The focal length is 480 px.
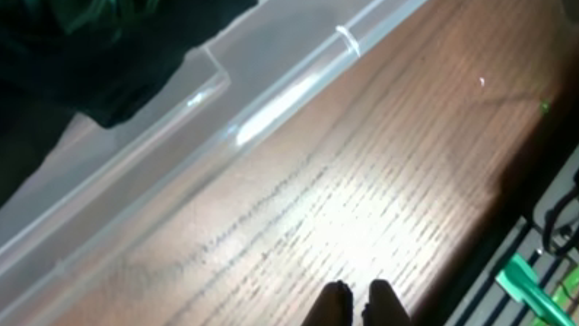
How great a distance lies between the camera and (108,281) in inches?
9.58

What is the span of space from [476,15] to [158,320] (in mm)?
243

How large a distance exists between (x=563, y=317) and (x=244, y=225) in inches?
8.41

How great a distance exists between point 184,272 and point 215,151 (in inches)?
2.52

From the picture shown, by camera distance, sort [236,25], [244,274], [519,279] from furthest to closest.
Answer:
[519,279], [244,274], [236,25]

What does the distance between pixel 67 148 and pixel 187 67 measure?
0.210ft

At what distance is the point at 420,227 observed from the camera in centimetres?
28.5

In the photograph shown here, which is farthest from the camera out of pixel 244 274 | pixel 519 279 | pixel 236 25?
pixel 519 279

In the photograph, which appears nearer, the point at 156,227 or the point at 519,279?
the point at 156,227

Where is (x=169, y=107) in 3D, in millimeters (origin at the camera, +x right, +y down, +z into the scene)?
(-56, -27, 233)

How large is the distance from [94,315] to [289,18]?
173 millimetres

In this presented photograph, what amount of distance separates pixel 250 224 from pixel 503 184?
166 mm

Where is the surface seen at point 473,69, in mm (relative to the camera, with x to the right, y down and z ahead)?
(111, -56, 272)

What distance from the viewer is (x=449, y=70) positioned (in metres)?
0.268

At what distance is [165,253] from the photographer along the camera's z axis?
9.75 inches

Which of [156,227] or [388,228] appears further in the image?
[388,228]

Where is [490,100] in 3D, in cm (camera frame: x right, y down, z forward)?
(12.5, -3.9, 28.0)

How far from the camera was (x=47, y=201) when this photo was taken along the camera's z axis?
9.00 inches

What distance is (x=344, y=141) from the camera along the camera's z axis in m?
0.260

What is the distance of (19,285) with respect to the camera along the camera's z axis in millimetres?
233

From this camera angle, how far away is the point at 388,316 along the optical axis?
0.075m

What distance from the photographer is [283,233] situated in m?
0.262

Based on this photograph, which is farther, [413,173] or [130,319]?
[413,173]
